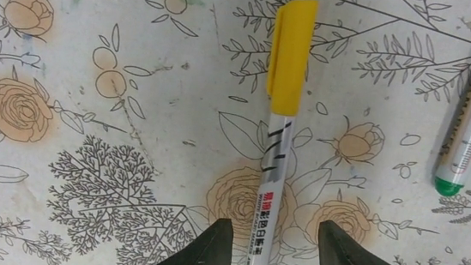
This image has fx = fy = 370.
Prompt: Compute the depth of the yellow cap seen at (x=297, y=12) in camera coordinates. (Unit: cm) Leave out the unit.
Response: 13.1

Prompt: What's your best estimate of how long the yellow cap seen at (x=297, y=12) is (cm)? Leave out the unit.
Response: 4.0

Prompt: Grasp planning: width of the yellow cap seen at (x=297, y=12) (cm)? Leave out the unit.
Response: 1.4

